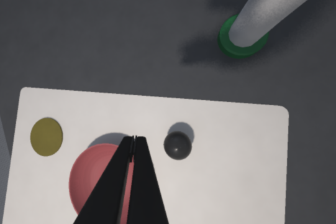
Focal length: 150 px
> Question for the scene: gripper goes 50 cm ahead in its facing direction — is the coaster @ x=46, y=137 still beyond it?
No.
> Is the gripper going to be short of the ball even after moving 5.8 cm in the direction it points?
Yes.
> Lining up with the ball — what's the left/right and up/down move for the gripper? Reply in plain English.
6.6 cm right and 10.4 cm down to line up with the ball.
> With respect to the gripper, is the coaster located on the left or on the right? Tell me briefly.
Left!
